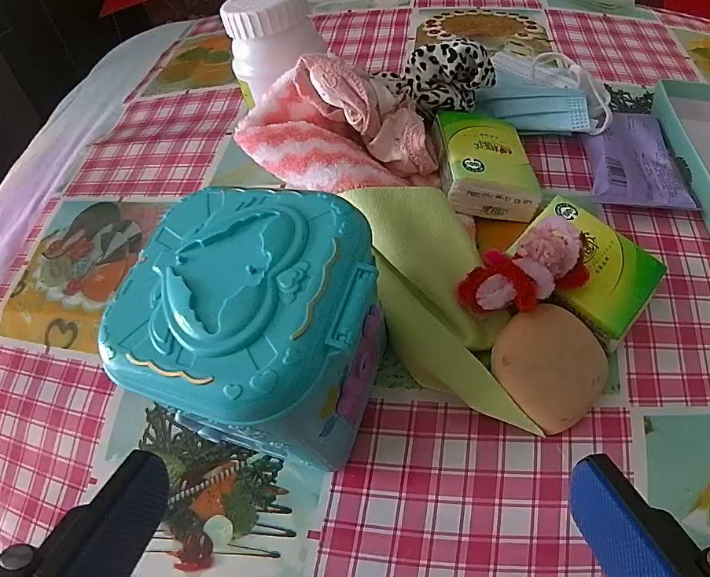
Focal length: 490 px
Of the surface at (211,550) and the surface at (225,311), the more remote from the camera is the surface at (211,550).
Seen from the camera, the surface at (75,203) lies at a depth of 12.3 in.
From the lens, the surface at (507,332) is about 7.1 in away.
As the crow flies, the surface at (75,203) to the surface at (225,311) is 10.3 in.
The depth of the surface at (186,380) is 4.9 in.
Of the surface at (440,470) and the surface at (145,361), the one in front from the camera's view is the surface at (145,361).
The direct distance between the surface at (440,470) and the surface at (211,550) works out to 3.9 in.
